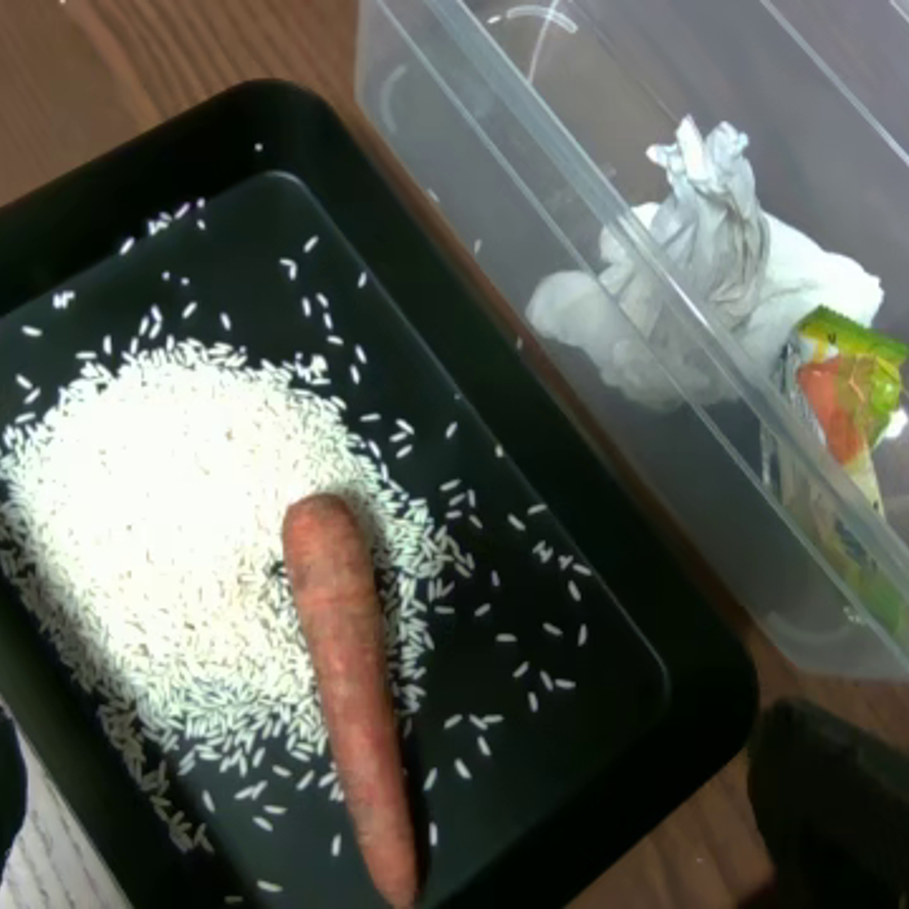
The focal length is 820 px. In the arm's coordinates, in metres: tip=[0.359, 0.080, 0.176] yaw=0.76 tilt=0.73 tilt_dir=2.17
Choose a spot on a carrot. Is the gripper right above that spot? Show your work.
Carrot: at (326, 551)
Where the gripper would land: (295, 701)
Gap right in the picture ≈ 0.007 m
Gap up in the picture ≈ 0.046 m
Picture right, in the arm's axes = (cos(yaw), sin(yaw)) = (cos(0.76), sin(0.76)) = (0.725, 0.689)
Picture up, in the arm's axes = (-sin(yaw), cos(yaw)) = (-0.689, 0.725)
Move = gap right * picture right + gap up * picture up = 0.007 * (0.725, 0.689) + 0.046 * (-0.689, 0.725) = (-0.027, 0.038) m
Goal = tip + move = (0.359, 0.080) + (-0.027, 0.038) = (0.332, 0.118) m
Length of the move = sqrt((-0.027)^2 + 0.038^2) = 0.047 m
Lined up (within 0.02 m)? 0.047 >= 0.02, so no
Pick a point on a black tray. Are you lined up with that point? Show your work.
Black tray: at (602, 758)
Where the gripper would land: (295, 701)
Gap right in the picture ≈ 0.104 m
Gap up in the picture ≈ -0.018 m
Picture right, in the arm's axes = (cos(yaw), sin(yaw)) = (cos(0.76), sin(0.76)) = (0.725, 0.689)
Picture up, in the arm's axes = (-sin(yaw), cos(yaw)) = (-0.689, 0.725)
Move = gap right * picture right + gap up * picture up = 0.104 * (0.725, 0.689) + (-0.018) * (-0.689, 0.725) = (0.088, 0.059) m
Goal = tip + move = (0.359, 0.080) + (0.088, 0.059) = (0.447, 0.139) m
Length of the move = sqrt(0.088^2 + 0.059^2) = 0.106 m
Lined up (within 0.02 m)? 0.106 >= 0.02, so no
